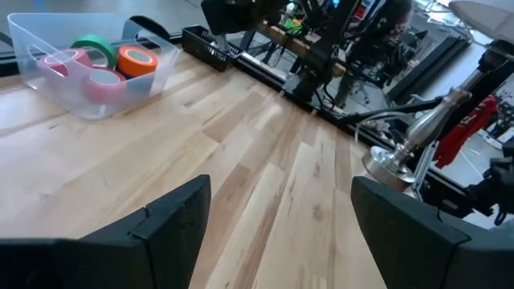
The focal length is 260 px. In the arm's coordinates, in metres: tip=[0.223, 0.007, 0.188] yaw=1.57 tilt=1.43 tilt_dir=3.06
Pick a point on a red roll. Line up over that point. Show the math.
Red roll: at (104, 85)
Where the gripper would land: below the picture
Offset right in the picture ≈ -0.173 m
Offset up in the picture ≈ 0.242 m
Picture right, in the arm's axes = (cos(yaw), sin(yaw)) = (cos(1.57), sin(1.57)) = (0.001, 1.000)
Picture up, in the arm's axes = (-sin(yaw), cos(yaw)) = (-1.000, 0.001)
Move = offset right · picture right + offset up · picture up = -0.173 · (0.001, 1.000) + 0.242 · (-1.000, 0.001) = (-0.242, -0.173) m
New position = tip + move = (0.223, 0.007) + (-0.242, -0.173) = (-0.019, -0.166) m
Distance to move = √((-0.242)² + (-0.173)²) = 0.297 m
Lined up before the move (within 0.02 m)? 0.297 ≥ 0.02, so no
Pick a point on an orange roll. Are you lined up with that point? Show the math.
Orange roll: at (136, 64)
Where the gripper would land: below the picture
Offset right in the picture ≈ -0.176 m
Offset up in the picture ≈ 0.347 m
Picture right, in the arm's axes = (cos(yaw), sin(yaw)) = (cos(1.57), sin(1.57)) = (0.001, 1.000)
Picture up, in the arm's axes = (-sin(yaw), cos(yaw)) = (-1.000, 0.001)
Move = offset right · picture right + offset up · picture up = -0.176 · (0.001, 1.000) + 0.347 · (-1.000, 0.001) = (-0.347, -0.176) m
New position = tip + move = (0.223, 0.007) + (-0.347, -0.176) = (-0.124, -0.169) m
Distance to move = √((-0.347)² + (-0.176)²) = 0.389 m
Lined up (within 0.02 m)? 0.389 ≥ 0.02, so no
